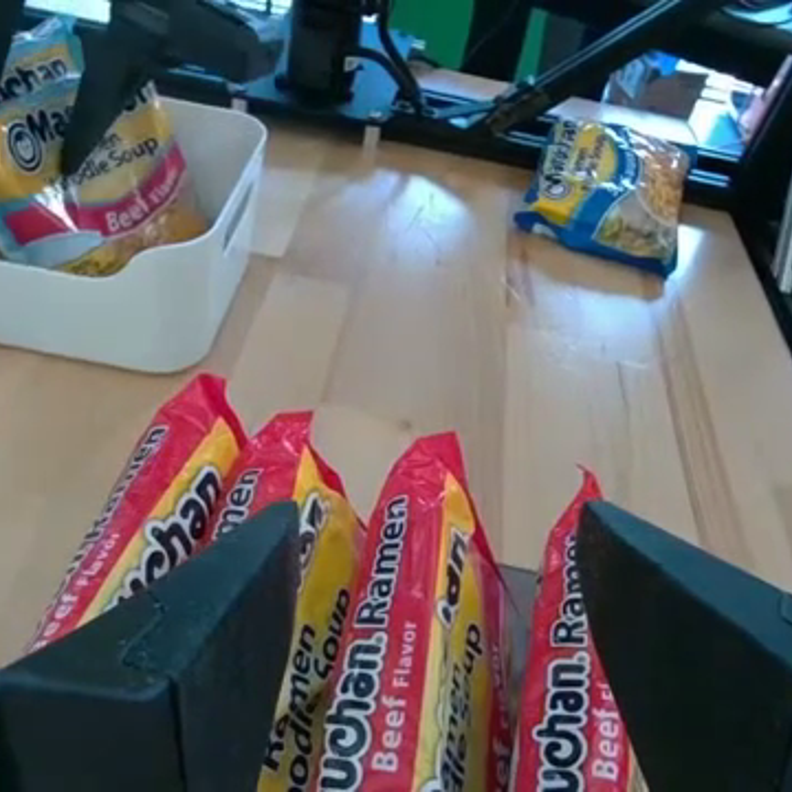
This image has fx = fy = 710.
The white container at pixel (34, 287) sits on which side of the fingers, left or right?
1: right
2: left
2
How much approach distance remains between the fingertips and the white container at pixel (34, 287)?
1: 1082 millimeters
2: 2351 millimeters
3: 229 millimeters
4: 498 millimeters
3
